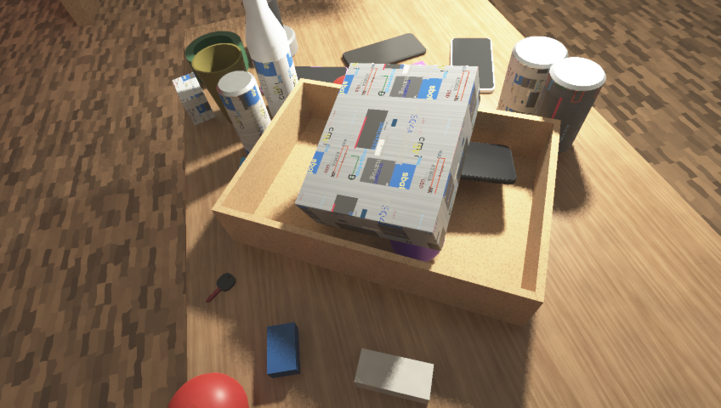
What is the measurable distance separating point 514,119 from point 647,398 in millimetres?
343

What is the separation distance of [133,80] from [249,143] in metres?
1.89

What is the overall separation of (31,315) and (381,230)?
58.54 inches

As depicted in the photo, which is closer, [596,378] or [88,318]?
[596,378]

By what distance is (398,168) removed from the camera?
0.40 metres

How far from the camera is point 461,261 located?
1.560 feet

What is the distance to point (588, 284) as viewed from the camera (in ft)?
1.47

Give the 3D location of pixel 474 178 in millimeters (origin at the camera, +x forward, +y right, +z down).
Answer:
(482, 143, -33)

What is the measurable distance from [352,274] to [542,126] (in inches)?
12.51

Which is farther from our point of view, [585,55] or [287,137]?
[585,55]

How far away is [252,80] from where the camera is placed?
0.51 m

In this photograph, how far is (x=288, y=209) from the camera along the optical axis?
1.784 ft

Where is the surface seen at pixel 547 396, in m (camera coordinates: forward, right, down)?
(0.386, 0.188, 0.194)

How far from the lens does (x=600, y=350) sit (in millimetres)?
406

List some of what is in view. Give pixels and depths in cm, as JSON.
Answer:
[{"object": "block", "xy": [394, 376], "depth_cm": 38.2}, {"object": "phone", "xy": [387, 51], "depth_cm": 73.4}, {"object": "can", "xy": [244, 106], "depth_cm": 51.5}, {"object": "box", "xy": [193, 99], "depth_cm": 63.3}]

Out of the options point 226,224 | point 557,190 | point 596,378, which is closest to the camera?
point 596,378

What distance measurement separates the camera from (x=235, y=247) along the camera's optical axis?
518 millimetres

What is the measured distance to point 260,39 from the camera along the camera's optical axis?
0.54 m
